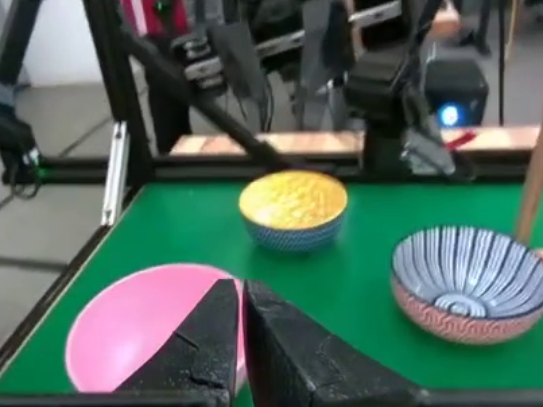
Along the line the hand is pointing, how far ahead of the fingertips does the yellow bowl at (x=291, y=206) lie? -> 0.392 m more.
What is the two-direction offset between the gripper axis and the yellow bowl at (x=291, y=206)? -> Move 0.087 m to the right and 0.099 m down.
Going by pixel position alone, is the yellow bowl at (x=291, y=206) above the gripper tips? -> Yes.
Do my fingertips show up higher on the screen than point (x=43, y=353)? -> Yes.
